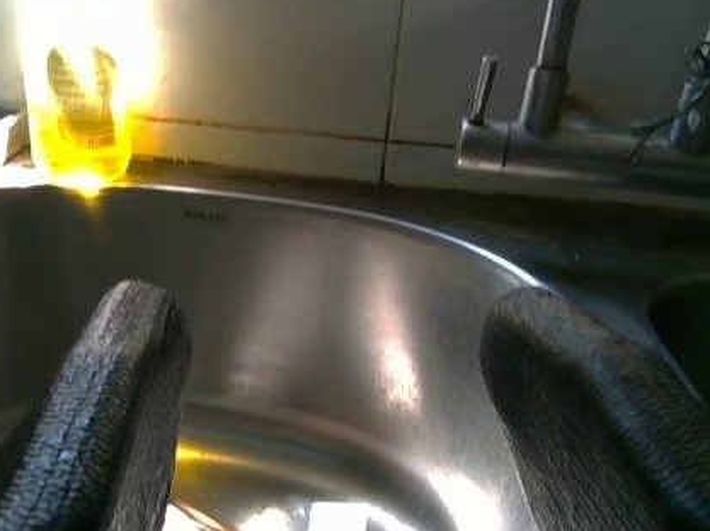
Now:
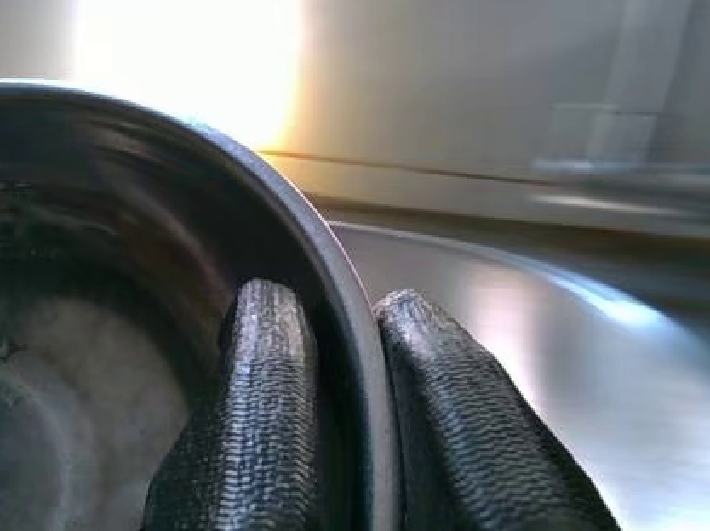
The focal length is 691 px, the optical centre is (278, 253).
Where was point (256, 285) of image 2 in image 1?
on the gripper
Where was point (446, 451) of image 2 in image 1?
on the gripper
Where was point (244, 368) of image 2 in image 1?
on the gripper
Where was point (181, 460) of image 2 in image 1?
on the gripper
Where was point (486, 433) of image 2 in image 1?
on the gripper
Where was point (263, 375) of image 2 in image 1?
on the gripper
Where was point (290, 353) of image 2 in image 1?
on the gripper
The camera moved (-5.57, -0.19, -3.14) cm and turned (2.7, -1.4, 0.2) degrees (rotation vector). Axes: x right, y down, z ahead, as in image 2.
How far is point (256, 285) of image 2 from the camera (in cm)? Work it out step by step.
In image 1: it moves with the camera, so can't triangulate
Depth ≈ 9.4 cm
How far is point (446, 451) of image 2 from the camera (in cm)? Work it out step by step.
In image 1: it moves with the camera, so can't triangulate
Depth ≈ 6.6 cm
